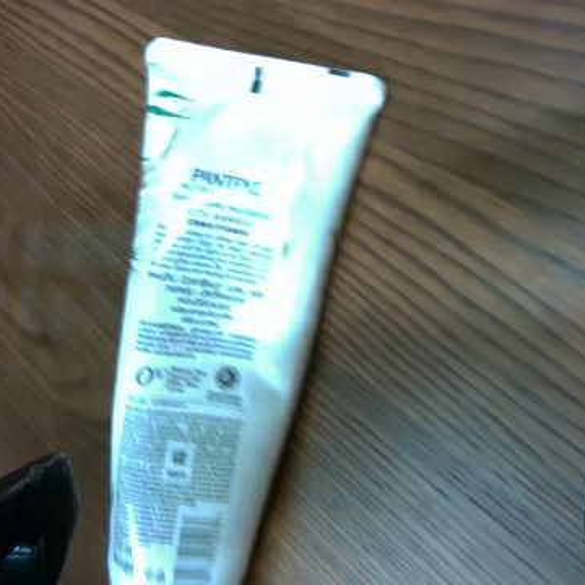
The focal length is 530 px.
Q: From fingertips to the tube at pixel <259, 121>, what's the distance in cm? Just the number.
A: 11.3
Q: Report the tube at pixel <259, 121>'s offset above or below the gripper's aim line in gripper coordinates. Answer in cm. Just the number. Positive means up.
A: 5.1
